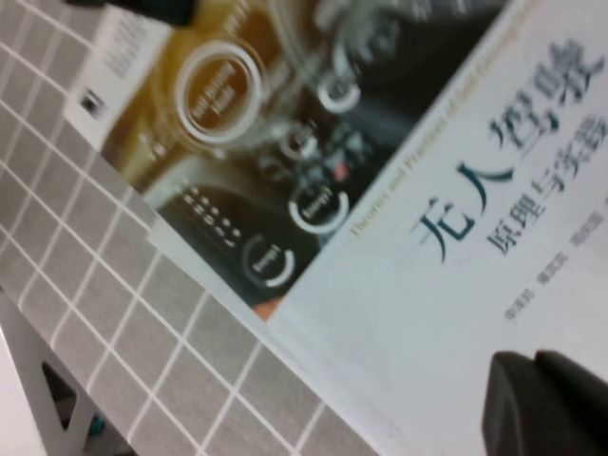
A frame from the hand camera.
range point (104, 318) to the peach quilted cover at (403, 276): not found
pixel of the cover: (399, 190)
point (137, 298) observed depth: 37.1cm
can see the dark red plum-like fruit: no
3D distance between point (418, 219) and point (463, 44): 6.7cm
